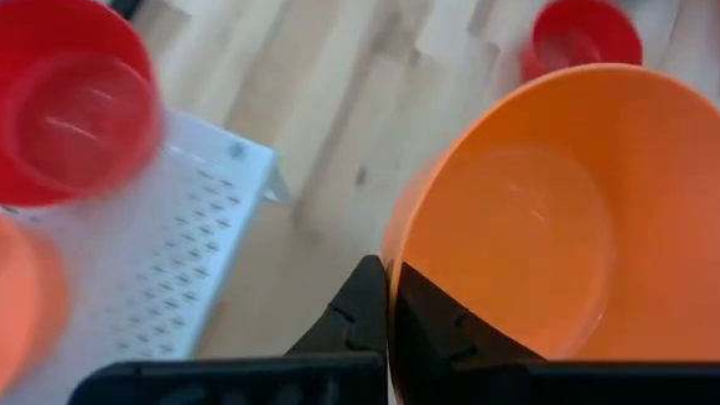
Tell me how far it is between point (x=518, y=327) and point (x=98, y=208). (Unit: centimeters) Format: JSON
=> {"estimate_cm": 24.2}
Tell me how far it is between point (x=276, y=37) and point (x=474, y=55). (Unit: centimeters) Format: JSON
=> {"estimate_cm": 21.2}
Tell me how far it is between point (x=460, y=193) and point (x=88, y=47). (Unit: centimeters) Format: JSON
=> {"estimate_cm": 24.4}
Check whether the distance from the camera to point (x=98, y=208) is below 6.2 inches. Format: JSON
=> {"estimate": false}
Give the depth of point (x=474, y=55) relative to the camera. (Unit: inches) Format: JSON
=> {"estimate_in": 17.3}
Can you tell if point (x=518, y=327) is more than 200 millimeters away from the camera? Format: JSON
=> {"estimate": false}
